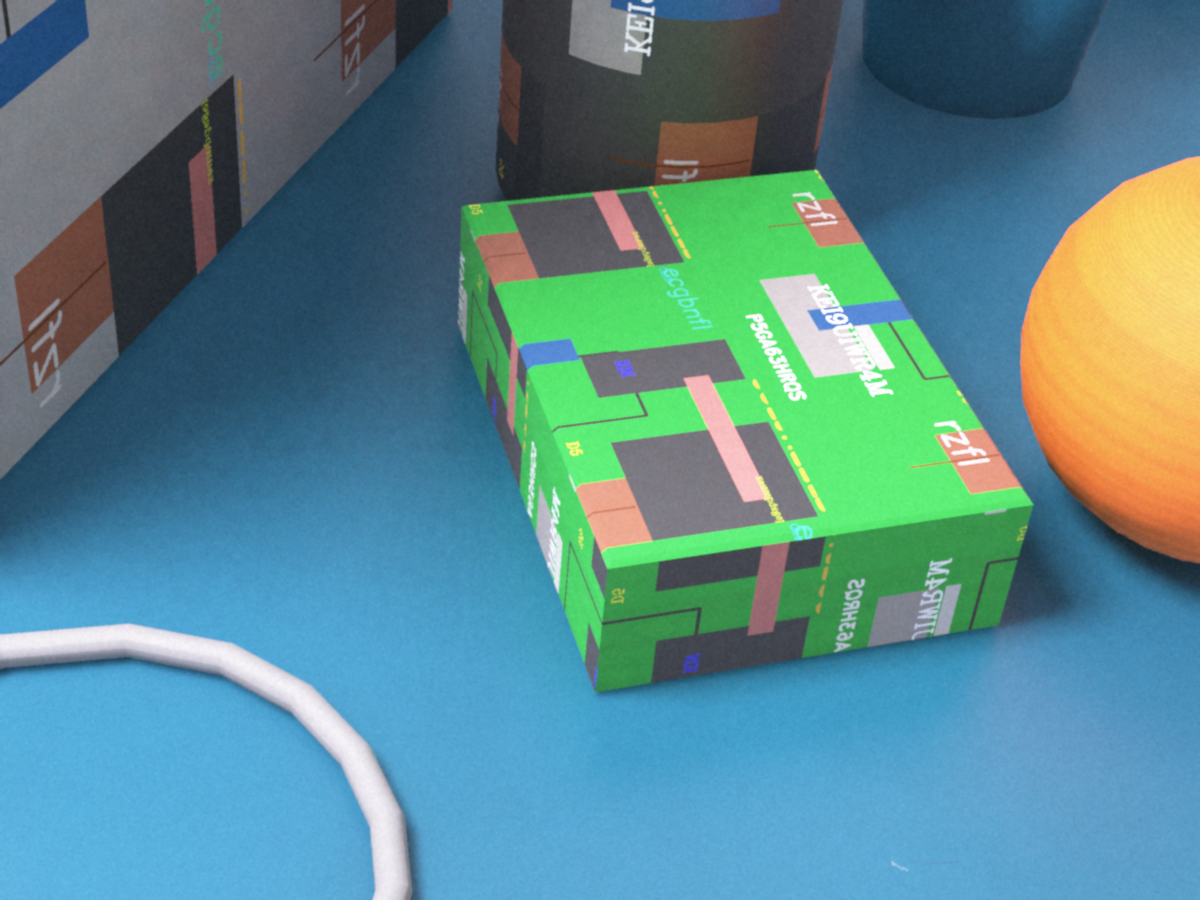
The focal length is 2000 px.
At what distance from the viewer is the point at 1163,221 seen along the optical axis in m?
0.300

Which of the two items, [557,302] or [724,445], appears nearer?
[724,445]

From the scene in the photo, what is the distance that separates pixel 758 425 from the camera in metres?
0.305

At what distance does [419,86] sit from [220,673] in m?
0.172

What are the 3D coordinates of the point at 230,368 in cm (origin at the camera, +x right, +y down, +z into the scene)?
(-6.4, -1.4, 34.9)

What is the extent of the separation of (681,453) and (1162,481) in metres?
0.072

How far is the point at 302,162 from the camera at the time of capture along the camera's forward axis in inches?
15.60

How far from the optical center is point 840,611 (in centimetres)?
30.0

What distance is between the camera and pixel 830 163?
413 mm

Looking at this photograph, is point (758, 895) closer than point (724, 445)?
Yes

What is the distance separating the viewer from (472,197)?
394mm

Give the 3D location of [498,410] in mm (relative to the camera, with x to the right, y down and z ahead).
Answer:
(-17, -7, 337)

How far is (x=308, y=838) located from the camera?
10.78 inches

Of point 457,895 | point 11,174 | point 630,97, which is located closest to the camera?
point 457,895

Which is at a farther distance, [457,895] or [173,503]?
[173,503]

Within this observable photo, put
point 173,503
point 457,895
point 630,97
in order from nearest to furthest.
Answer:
point 457,895 → point 173,503 → point 630,97

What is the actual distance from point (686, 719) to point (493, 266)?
0.084 m

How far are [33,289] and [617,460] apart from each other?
9.7 cm

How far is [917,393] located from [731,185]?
0.203ft

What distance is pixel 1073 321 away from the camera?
0.304 metres

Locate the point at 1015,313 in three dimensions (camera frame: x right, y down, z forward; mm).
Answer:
(78, -26, 377)

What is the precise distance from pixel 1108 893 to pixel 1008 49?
0.663 ft

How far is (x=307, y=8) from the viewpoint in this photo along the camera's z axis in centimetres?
37.8
